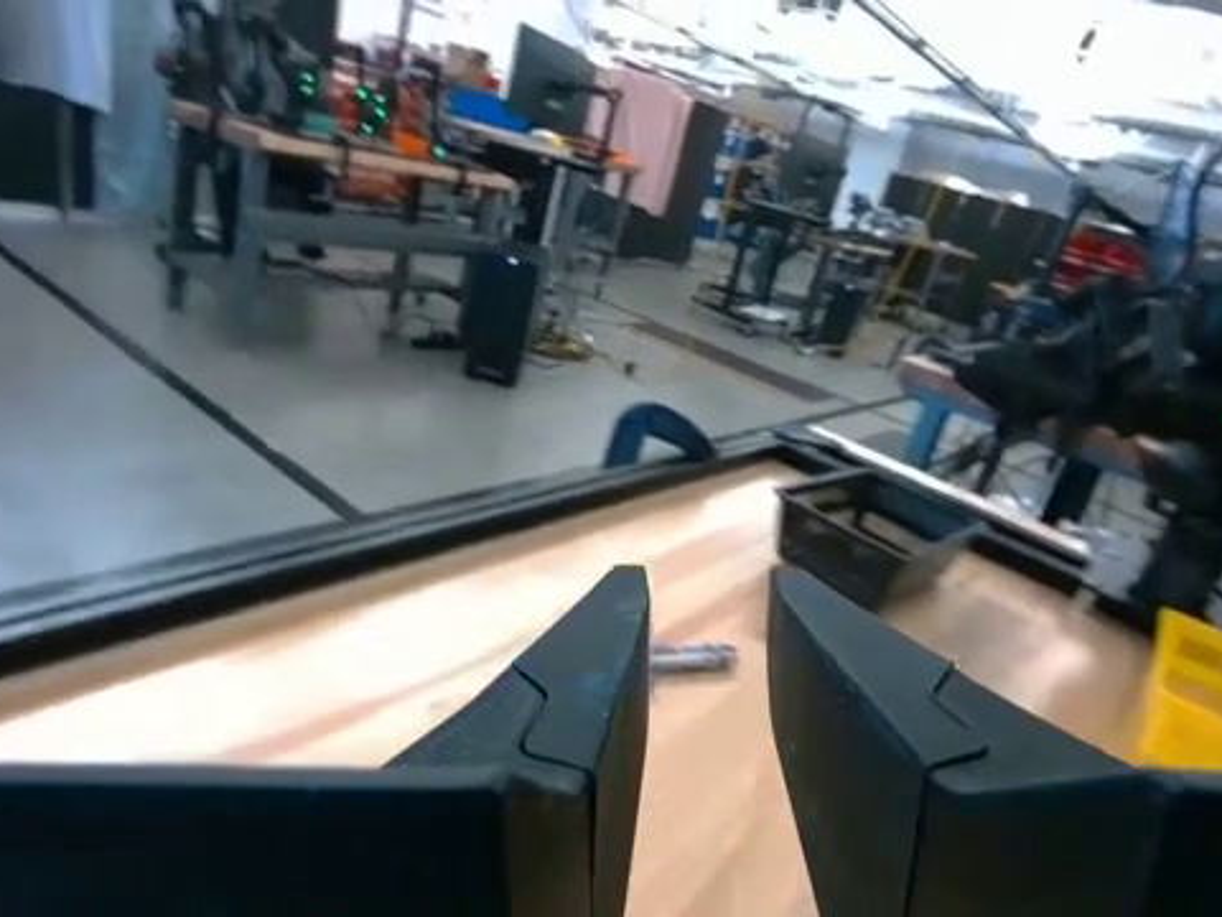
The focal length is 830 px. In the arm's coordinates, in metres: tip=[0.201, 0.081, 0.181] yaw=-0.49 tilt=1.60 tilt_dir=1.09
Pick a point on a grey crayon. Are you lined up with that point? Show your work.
Grey crayon: at (693, 661)
Spot straight below the gripper: below the image
Error right in the image ≈ 0.065 m
Error up in the image ≈ 0.303 m
Image right, in the arm's axes = (cos(yaw), sin(yaw)) = (cos(-0.49), sin(-0.49)) = (0.882, -0.471)
Image up, in the arm's axes = (-sin(yaw), cos(yaw)) = (0.471, 0.882)
Move = error right · image right + error up · image up = 0.065 · (0.882, -0.471) + 0.303 · (0.471, 0.882) = (0.200, 0.237) m
Target = tip + move = (0.201, 0.081) + (0.200, 0.237) = (0.401, 0.318) m
Length of the move = √(0.200² + 0.237²) = 0.310 m
Lined up (within 0.02 m)? 0.310 ≥ 0.02, so no
